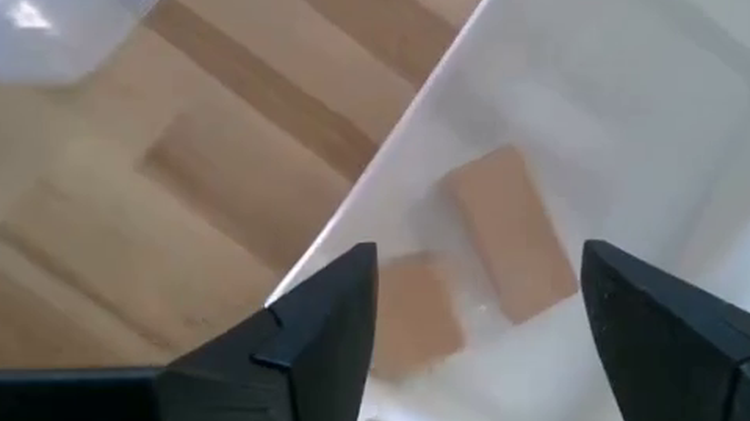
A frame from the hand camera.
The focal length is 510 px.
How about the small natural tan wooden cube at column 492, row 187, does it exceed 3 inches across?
no
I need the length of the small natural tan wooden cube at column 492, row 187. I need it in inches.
around 2.4 inches
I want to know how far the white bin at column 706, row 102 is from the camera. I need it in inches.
around 8.5 inches
